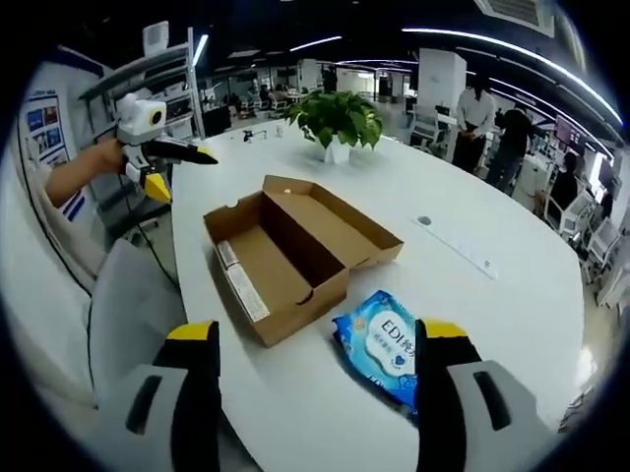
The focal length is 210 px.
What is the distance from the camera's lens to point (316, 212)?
0.481 metres

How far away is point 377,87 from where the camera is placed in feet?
15.873

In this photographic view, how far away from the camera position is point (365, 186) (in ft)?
2.131

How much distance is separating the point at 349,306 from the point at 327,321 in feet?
0.156

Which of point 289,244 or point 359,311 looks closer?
point 359,311

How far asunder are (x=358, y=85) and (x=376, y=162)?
6066 millimetres

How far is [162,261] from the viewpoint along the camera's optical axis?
144.6 cm

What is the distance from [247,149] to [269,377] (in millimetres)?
1062

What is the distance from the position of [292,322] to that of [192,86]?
233.7 cm

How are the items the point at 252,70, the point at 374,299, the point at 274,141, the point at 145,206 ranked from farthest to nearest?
the point at 252,70 > the point at 145,206 > the point at 274,141 > the point at 374,299

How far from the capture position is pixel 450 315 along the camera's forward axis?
0.979ft

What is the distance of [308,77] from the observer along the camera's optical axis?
518.2 centimetres

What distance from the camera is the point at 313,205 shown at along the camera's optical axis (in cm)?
51.8

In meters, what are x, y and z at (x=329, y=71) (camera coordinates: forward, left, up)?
(5.039, -0.420, 5.060)

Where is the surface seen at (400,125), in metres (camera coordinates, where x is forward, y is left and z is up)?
(4.070, -1.958, 2.496)

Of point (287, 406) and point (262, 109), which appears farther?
point (262, 109)

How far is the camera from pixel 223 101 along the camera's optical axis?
511.7cm

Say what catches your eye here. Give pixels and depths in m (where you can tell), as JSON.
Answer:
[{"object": "white table", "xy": [492, 295]}, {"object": "blue packet", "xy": [384, 346], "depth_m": 0.243}, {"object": "open cardboard box", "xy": [291, 254], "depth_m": 0.426}, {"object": "potted plant", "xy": [337, 120], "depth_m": 0.637}]
